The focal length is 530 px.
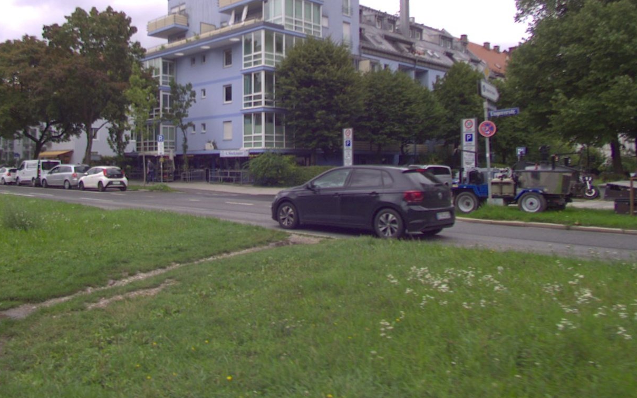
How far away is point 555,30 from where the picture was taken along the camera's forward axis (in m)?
29.6

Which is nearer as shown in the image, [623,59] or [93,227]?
[93,227]

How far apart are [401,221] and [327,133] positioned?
82.2 ft

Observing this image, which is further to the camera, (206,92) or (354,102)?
(206,92)

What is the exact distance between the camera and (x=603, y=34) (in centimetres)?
2694

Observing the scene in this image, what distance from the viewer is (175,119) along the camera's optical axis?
37242mm

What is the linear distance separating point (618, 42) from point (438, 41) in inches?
1442

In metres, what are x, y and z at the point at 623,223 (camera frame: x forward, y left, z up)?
(12.96, -6.67, -0.48)

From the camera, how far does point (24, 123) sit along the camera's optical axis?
4072cm

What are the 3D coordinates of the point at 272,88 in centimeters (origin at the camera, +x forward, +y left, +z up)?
(3580, 314, 738)

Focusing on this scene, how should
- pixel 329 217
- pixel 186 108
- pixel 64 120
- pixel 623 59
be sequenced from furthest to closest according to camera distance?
pixel 64 120 > pixel 186 108 > pixel 623 59 > pixel 329 217

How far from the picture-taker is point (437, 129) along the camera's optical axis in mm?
45541

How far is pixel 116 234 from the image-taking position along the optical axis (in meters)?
9.34

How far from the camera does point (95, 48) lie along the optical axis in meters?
35.8

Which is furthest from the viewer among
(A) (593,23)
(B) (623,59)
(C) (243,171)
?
(C) (243,171)

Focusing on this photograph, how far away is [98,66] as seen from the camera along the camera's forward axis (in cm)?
3597

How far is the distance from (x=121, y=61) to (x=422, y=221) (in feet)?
109

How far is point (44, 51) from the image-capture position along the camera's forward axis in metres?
36.2

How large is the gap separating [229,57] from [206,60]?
187 cm

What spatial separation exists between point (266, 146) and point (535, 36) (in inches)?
681

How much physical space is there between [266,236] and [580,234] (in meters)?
6.87

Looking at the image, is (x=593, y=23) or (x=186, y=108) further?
(x=186, y=108)

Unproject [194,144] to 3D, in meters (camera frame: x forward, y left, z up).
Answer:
(42.52, 10.26, 4.37)
